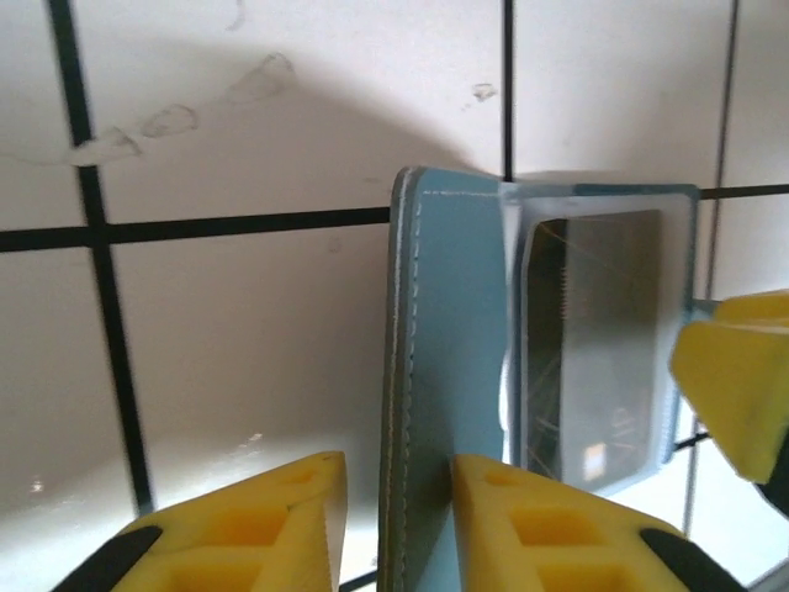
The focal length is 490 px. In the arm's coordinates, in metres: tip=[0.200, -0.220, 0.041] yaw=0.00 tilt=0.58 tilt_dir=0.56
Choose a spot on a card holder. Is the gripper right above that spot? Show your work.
Card holder: at (450, 371)
Spot straight below the gripper: (399, 476)
Gap right in the image ≈ 0.011 m
Gap up in the image ≈ 0.020 m
Image right, in the arm's axes = (cos(yaw), sin(yaw)) = (cos(0.00), sin(0.00)) = (1.000, 0.000)
Image up, in the arm's axes = (-sin(yaw), cos(yaw)) = (0.000, 1.000)
Move = gap right · image right + gap up · image up = 0.011 · (1.000, 0.000) + 0.020 · (0.000, 1.000) = (0.011, 0.020) m
Target = tip + move = (0.200, -0.220) + (0.011, 0.020) = (0.211, -0.200) m
Length of the move = √(0.011² + 0.020²) = 0.023 m
Lined up (within 0.02 m)? 0.023 ≥ 0.02, so no
